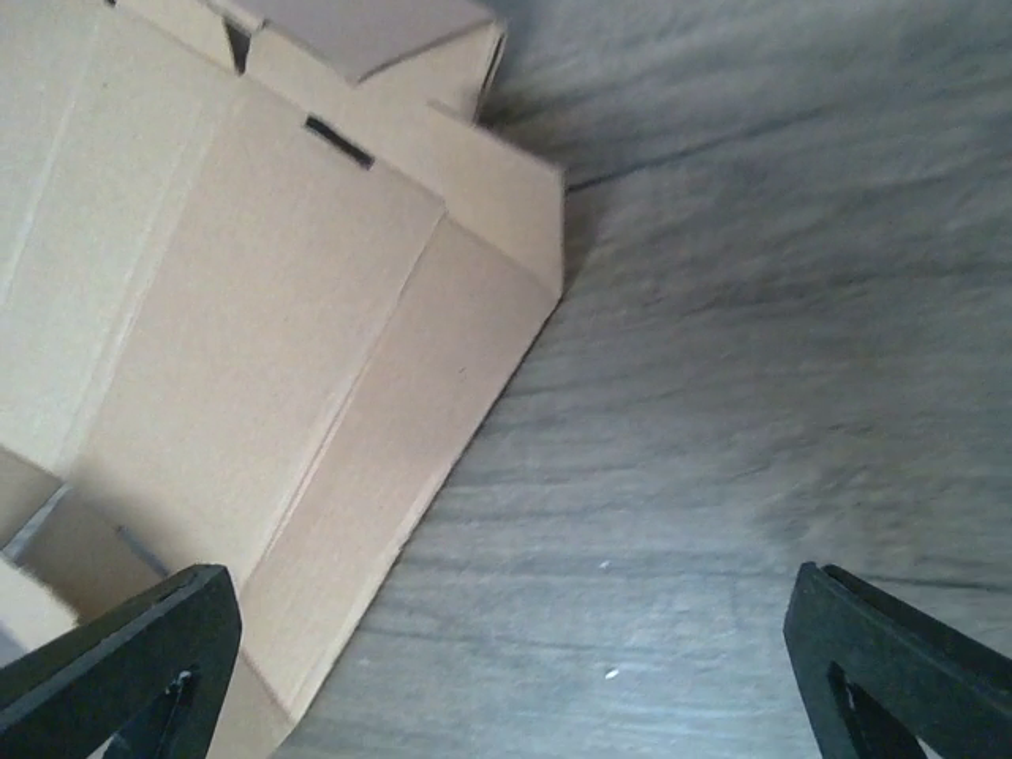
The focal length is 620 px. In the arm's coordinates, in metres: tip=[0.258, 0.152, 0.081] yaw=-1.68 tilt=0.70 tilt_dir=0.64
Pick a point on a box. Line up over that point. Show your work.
Box: pixel (282, 275)
Spot straight below the gripper: (650, 528)
Error right in the image ≈ -0.130 m
Error up in the image ≈ 0.077 m
Image right, in the arm's axes = (cos(yaw), sin(yaw)) = (cos(-1.68), sin(-1.68)) = (-0.109, -0.994)
Image up, in the arm's axes = (-sin(yaw), cos(yaw)) = (0.994, -0.109)
Move = error right · image right + error up · image up = -0.130 · (-0.109, -0.994) + 0.077 · (0.994, -0.109) = (0.091, 0.121) m
Target = tip + move = (0.258, 0.152) + (0.091, 0.121) = (0.349, 0.273) m
Length of the move = √(0.091² + 0.121²) = 0.151 m
Lined up before moving (within 0.02 m)? 0.151 ≥ 0.02, so no
